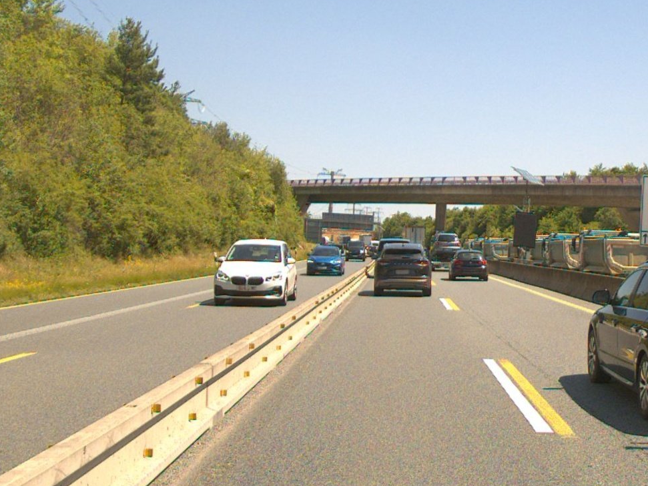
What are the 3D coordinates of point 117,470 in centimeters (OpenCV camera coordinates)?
(-118, 124, 634)

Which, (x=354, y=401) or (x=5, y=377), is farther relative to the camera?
(x=5, y=377)

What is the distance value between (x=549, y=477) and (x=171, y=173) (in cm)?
6262

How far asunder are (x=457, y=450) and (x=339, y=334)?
34.7 feet

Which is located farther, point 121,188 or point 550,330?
point 121,188

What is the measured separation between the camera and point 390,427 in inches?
359

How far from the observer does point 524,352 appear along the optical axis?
51.8 feet

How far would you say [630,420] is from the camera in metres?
9.51

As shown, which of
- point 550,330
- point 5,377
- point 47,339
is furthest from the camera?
point 550,330

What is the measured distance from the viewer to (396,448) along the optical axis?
826 centimetres

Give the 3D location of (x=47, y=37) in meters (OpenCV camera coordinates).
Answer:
(-13.15, -9.34, 53.14)

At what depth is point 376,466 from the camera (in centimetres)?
749

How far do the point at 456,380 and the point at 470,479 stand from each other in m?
5.22

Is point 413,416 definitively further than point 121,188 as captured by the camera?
No

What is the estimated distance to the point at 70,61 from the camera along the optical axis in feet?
178

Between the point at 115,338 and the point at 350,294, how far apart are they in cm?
1577

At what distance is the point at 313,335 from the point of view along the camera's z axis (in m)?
18.4

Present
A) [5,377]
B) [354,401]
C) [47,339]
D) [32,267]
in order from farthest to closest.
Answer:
[32,267], [47,339], [5,377], [354,401]

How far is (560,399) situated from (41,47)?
141ft

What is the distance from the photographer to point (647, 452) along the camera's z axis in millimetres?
7953

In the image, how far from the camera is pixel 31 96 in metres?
50.0

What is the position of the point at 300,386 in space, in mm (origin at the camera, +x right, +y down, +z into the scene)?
(-247, 1495, 11896)

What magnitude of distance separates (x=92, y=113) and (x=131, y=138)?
300 inches
